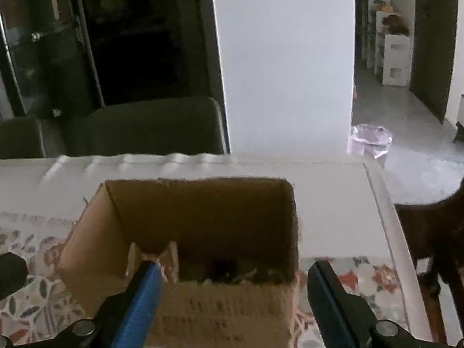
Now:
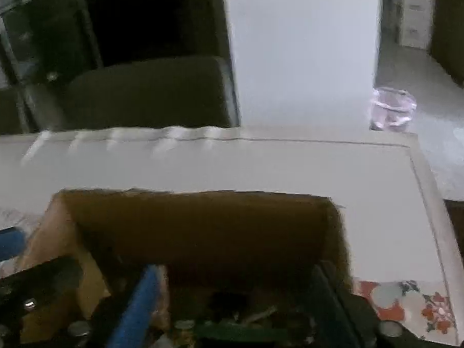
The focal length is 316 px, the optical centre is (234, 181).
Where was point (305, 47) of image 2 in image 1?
[288, 90]
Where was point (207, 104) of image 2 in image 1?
[203, 137]
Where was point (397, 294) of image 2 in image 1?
[352, 265]
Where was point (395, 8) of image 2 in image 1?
[378, 49]
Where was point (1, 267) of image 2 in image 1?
[31, 258]
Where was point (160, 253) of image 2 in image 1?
[172, 231]
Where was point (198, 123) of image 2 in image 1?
[195, 151]
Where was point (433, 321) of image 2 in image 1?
[382, 284]
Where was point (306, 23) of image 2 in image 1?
[289, 68]
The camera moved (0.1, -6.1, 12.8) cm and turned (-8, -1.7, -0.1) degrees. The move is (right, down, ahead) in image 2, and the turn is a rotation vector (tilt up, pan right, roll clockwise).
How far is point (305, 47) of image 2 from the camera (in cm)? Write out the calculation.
Same point in image 1: (288, 90)
Lens distortion: too large to triangulate
Estimated depth ≈ 115.0 cm
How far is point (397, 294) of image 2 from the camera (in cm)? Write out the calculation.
Same point in image 1: (352, 265)
Lens distortion: too large to triangulate
Estimated depth ≈ 29.4 cm
